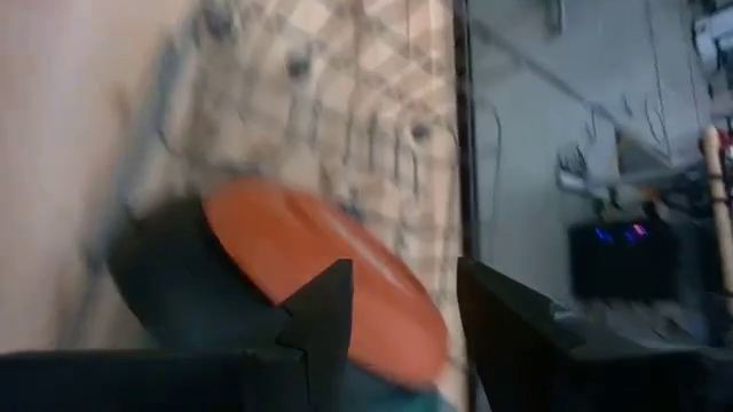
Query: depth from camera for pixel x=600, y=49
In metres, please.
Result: 2.989 m.
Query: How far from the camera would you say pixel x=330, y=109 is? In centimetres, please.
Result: 40.4 cm.
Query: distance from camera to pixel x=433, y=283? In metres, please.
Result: 0.474 m.
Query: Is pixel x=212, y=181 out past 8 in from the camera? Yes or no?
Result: Yes.
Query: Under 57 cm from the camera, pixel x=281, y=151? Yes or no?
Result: Yes.
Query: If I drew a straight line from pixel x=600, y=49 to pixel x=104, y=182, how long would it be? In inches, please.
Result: 143.8 in.
